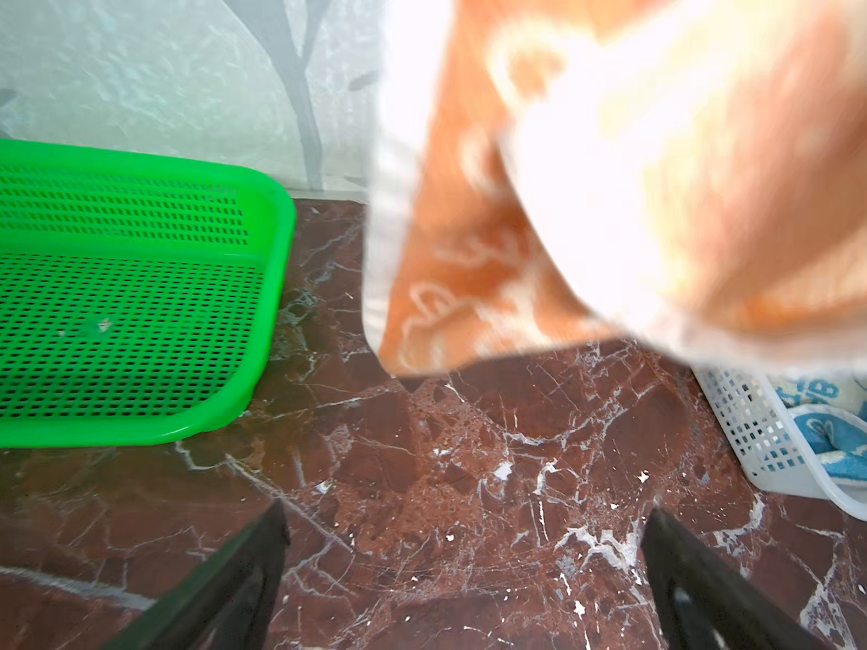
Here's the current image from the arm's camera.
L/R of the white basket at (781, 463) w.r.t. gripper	Right
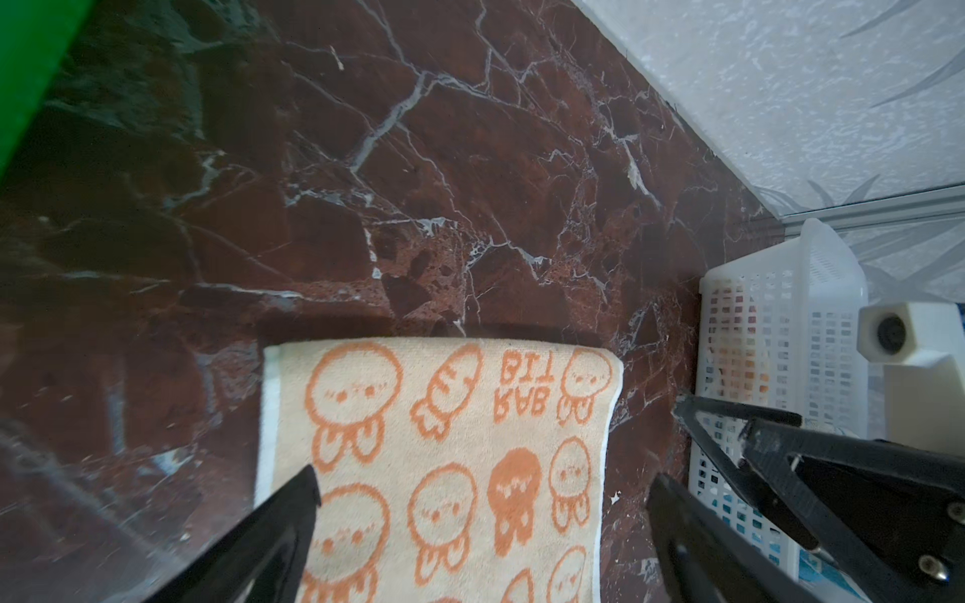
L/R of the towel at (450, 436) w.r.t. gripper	Left
